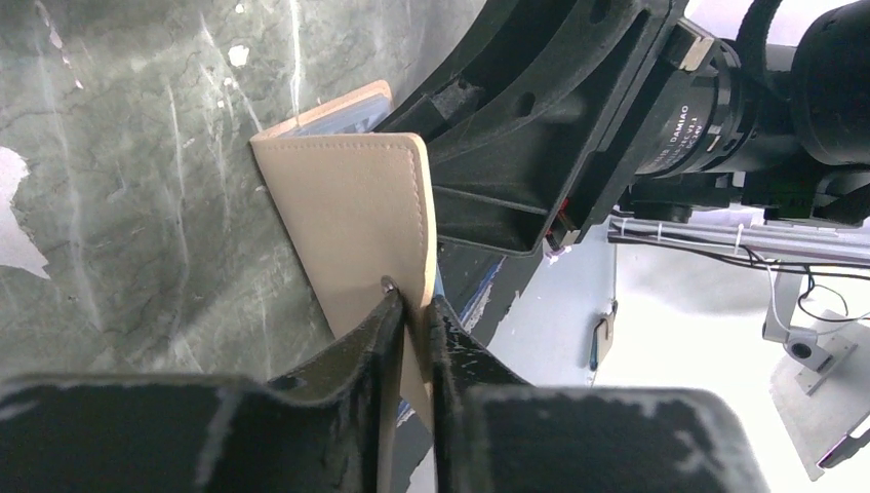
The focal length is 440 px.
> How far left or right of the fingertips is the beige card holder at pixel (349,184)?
2.0 centimetres to the left
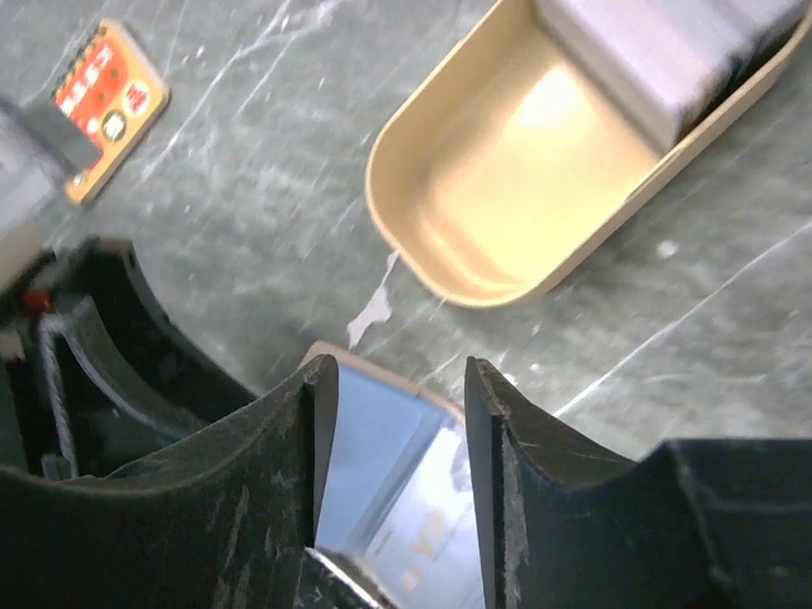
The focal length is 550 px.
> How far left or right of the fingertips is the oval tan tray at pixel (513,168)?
5.0 centimetres to the right
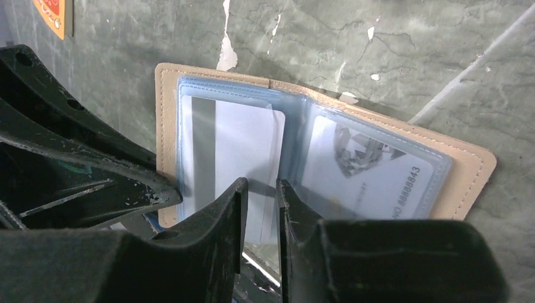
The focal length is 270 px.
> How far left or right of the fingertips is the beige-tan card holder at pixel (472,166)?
8.1 centimetres to the right
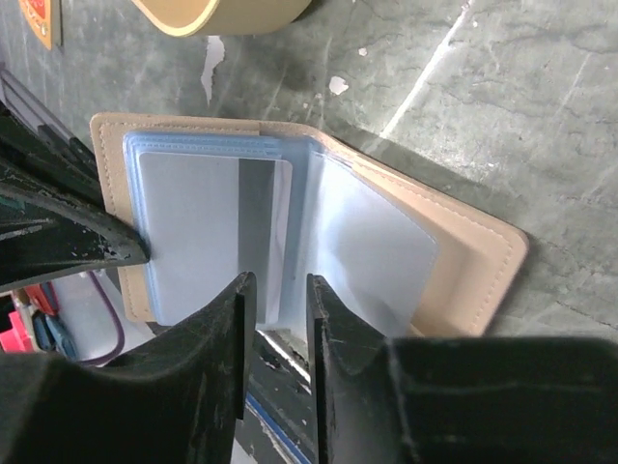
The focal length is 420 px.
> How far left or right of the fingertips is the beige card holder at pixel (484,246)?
6.0 centimetres to the right
